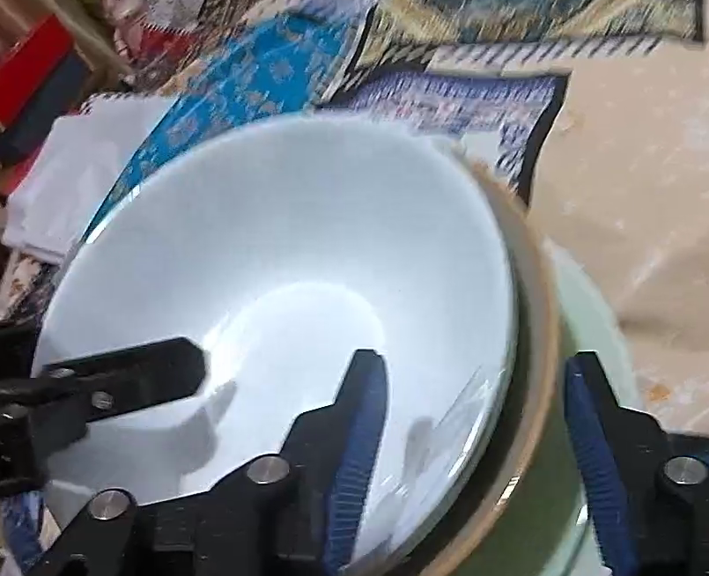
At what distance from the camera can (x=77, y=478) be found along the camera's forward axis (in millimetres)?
139

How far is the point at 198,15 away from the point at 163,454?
3.349ft

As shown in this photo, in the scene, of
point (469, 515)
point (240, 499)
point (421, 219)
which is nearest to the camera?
point (240, 499)

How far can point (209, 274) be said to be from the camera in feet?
0.615

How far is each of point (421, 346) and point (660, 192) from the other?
120mm

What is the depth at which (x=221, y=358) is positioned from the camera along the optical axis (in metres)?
0.184

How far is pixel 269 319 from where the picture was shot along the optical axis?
18.3 cm

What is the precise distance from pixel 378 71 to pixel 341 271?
19.7 centimetres

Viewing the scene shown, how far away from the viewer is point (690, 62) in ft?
0.726

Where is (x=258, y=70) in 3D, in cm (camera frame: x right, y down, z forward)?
(-8.6, -17.7, 42.5)

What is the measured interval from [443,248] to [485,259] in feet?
0.066

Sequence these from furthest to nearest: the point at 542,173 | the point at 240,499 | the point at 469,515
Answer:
1. the point at 542,173
2. the point at 469,515
3. the point at 240,499

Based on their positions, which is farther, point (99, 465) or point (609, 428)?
point (99, 465)

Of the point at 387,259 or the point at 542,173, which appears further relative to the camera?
the point at 542,173

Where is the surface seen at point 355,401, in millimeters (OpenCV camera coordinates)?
(0, 21, 101)

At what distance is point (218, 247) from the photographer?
185 mm

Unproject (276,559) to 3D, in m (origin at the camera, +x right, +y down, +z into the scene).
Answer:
(-0.012, 0.037, 0.068)

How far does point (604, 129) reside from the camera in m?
0.217

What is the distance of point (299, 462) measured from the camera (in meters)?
0.086

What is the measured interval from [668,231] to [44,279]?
84.3cm

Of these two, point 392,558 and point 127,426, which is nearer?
point 392,558

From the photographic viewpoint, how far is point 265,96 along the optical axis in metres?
0.397

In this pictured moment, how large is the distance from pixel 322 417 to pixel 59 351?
11.3 cm
